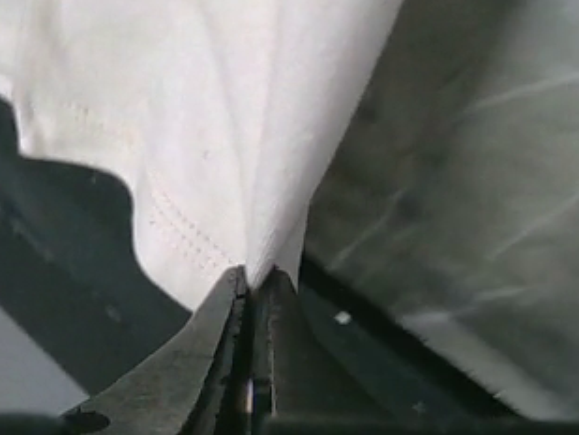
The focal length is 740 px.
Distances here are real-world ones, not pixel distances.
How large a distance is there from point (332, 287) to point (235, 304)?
0.061 metres

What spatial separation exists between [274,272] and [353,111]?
1.37 inches

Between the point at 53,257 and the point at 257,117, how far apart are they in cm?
13.2

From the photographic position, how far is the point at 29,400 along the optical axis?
12.96 inches

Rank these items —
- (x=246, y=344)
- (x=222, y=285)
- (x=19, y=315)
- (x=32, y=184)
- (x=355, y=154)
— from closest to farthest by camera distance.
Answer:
(x=246, y=344) → (x=222, y=285) → (x=355, y=154) → (x=32, y=184) → (x=19, y=315)

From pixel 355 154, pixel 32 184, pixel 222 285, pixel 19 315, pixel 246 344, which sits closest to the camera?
pixel 246 344

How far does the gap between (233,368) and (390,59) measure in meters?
0.073

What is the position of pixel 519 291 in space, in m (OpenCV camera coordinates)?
(0.045, 0.014, 0.145)

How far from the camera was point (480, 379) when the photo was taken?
160 millimetres

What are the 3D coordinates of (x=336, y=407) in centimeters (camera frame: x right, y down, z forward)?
(0.5, 2.1, 8.1)

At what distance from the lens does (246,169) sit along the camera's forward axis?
0.161 metres

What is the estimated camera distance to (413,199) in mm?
153

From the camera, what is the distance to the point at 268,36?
0.489ft

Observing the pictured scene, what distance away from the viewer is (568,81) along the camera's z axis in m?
0.122

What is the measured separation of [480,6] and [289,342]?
0.222 feet

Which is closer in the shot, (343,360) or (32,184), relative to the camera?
(343,360)

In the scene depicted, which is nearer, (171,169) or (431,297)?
(431,297)

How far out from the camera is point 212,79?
0.541ft

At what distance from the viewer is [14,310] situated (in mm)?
294

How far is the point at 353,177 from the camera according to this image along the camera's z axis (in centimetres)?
16.1

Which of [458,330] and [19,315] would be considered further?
[19,315]

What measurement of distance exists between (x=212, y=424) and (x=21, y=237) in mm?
210

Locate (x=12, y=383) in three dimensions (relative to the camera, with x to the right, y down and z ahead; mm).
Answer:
(-126, 75, 334)
